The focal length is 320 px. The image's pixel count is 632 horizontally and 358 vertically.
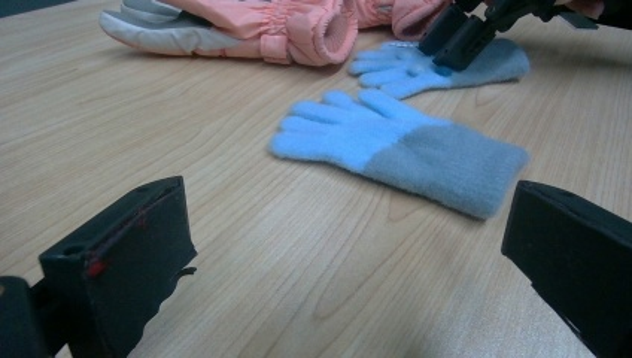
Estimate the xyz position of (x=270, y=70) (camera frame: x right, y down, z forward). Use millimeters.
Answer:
(-37, -89, 265)

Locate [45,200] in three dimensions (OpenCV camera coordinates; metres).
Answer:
(-0.138, 0.011, 0.164)

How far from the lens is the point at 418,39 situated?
30.1 centimetres

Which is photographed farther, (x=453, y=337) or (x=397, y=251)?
(x=397, y=251)

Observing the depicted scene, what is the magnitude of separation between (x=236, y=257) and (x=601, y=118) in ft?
0.83

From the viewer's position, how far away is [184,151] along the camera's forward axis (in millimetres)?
192

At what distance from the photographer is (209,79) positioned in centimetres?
25.5

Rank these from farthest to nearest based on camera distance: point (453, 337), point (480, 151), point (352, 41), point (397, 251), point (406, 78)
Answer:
point (352, 41) > point (406, 78) > point (480, 151) > point (397, 251) > point (453, 337)

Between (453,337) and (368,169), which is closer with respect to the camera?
(453,337)

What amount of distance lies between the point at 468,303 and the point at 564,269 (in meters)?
0.06

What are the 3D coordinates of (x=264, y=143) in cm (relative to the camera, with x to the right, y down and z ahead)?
(-3.1, -2.2, 19.7)

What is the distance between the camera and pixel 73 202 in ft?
0.53

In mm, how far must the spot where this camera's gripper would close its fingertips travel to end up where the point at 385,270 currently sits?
43

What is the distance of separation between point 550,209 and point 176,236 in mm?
89

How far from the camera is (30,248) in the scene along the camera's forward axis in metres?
0.14

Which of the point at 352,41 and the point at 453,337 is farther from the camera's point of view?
the point at 352,41

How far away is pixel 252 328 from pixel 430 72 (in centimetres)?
21.8

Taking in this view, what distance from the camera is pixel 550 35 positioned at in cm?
32.7

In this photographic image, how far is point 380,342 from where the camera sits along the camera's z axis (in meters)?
0.12

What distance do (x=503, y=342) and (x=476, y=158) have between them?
86 mm

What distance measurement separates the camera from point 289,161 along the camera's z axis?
186 mm

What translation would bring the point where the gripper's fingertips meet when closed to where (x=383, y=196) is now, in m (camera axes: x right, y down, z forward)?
(0.025, 0.001, 0.054)

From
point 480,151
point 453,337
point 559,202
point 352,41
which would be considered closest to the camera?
point 559,202

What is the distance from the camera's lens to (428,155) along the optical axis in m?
0.17

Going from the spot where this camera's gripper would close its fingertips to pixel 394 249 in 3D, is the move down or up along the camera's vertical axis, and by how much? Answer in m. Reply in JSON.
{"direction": "down", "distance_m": 0.024}

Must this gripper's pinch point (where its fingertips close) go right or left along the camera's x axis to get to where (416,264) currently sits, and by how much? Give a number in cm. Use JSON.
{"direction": "right", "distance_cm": 3.4}

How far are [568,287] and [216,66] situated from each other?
270mm
